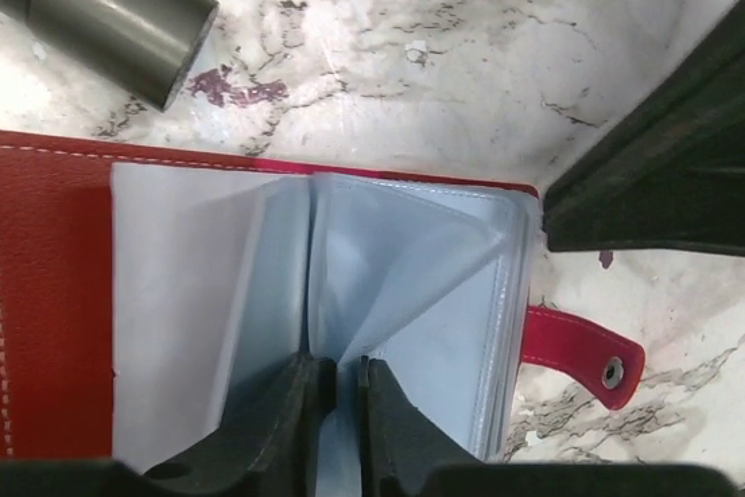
remaining TCP advance to the red strap @ (567, 344)? Answer: ~2.4 cm
How big is the sideways gap from the hand to the red card holder @ (41, 189), and which way? Answer: 7.2 cm left
How much distance separates the camera from the dark cylinder @ (136, 27)? Answer: ~10.7 cm
How far is it, along the gripper's heading, from the fingertips to the red card holder @ (41, 189)? Answer: ~2.2 cm
